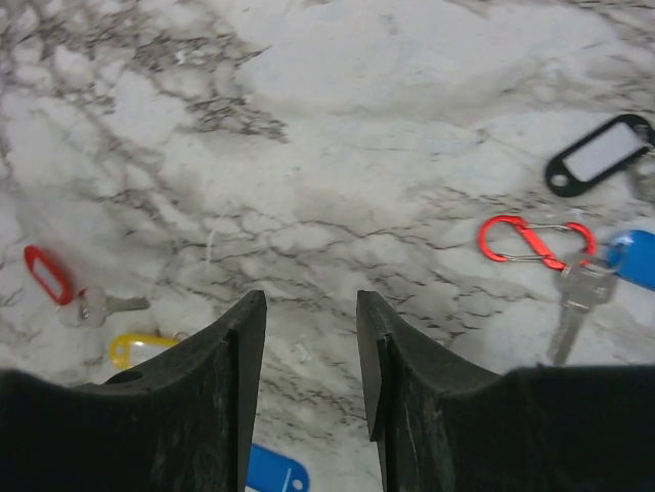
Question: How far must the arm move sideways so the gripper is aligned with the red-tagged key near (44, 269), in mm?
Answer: 176 mm to the left

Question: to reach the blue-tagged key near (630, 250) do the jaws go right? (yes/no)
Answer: yes

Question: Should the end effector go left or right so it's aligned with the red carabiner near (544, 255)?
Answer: right

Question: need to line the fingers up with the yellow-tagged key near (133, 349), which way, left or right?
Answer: left

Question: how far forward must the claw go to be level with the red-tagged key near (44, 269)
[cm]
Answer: 7.5 cm

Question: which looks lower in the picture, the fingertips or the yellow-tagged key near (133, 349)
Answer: the yellow-tagged key near (133, 349)

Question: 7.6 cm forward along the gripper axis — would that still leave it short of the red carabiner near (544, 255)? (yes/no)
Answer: no

